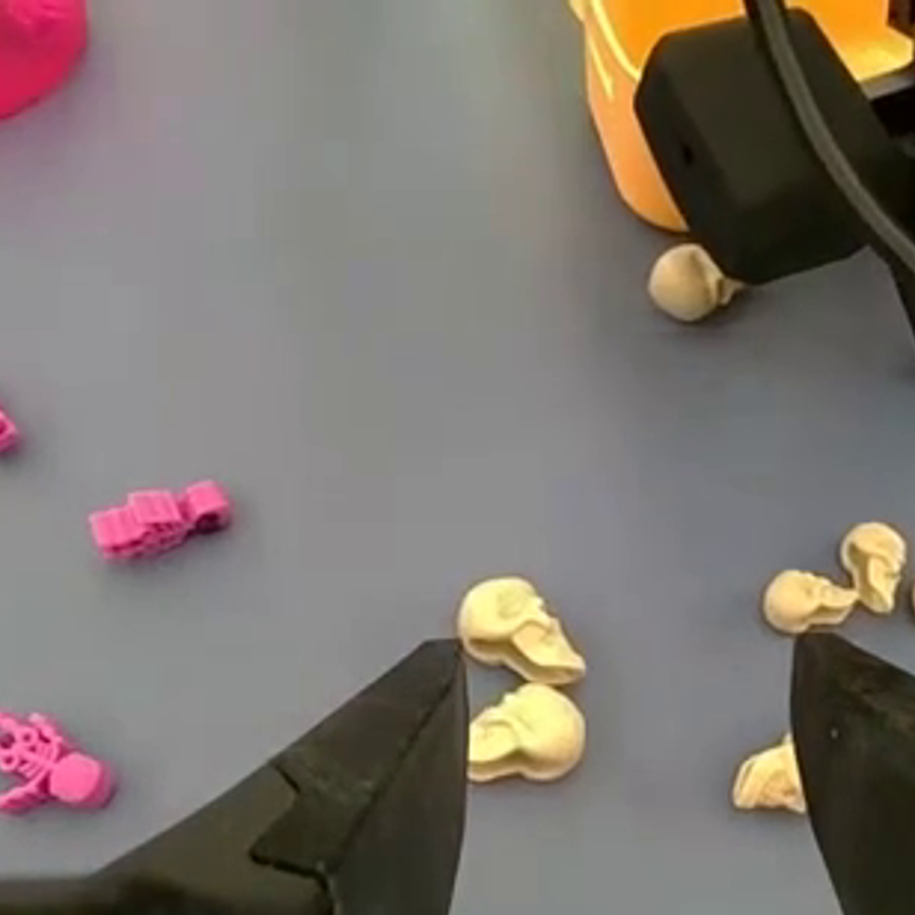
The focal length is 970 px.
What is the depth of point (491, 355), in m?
0.297
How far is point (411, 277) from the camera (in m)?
0.311
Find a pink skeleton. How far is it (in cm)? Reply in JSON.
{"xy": [66, 776], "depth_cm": 22.0}
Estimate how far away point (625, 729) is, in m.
0.241
